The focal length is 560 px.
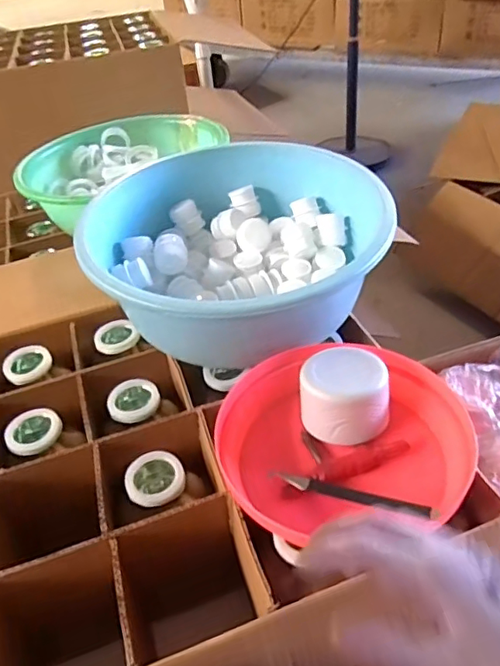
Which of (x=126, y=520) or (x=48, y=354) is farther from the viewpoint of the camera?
(x=48, y=354)

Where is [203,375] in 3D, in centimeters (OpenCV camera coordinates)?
(-5.5, 5.1, 65.6)

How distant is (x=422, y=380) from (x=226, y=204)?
0.398 m

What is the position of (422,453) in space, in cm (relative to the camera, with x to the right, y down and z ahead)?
(16.3, 11.4, 52.7)

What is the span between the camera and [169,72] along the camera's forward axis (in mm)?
1183

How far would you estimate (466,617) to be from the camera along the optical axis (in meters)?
0.269

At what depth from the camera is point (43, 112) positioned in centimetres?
120.7

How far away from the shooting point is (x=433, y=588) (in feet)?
0.917

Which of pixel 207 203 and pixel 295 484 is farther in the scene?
pixel 207 203

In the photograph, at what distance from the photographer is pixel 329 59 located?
8.570 feet

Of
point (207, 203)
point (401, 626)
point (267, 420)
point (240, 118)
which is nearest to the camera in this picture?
point (401, 626)

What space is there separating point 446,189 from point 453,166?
0.188 meters

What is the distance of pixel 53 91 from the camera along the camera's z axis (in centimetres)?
118.8

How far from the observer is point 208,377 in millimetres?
657

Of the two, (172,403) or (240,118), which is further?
(240,118)

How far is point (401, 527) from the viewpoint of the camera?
1.021 ft

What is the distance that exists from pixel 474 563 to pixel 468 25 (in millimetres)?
2570

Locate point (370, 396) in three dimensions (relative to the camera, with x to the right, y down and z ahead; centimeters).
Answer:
(11.2, 6.0, 51.9)

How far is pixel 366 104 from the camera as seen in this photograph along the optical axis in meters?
2.713

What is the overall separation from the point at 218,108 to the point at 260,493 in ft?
4.178

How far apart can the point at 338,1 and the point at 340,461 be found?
2551mm

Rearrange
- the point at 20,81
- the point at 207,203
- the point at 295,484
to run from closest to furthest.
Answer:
the point at 295,484
the point at 207,203
the point at 20,81

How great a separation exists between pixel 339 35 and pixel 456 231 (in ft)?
5.381
